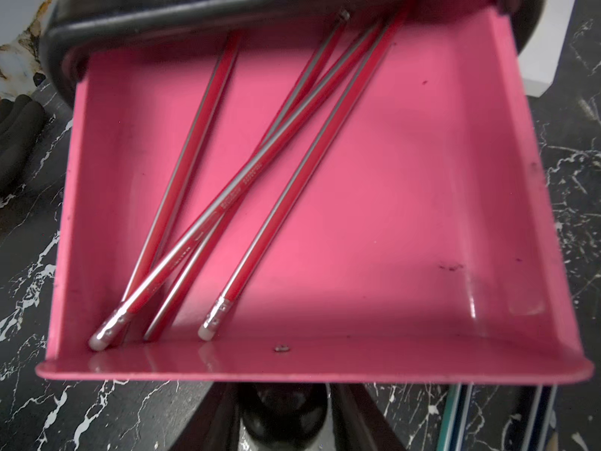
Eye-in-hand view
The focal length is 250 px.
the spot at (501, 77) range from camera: 8.9 cm
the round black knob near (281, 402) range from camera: 7.4 cm
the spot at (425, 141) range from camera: 11.2 cm
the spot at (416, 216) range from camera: 10.9 cm
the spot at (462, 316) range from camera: 10.3 cm
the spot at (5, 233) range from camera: 28.5 cm
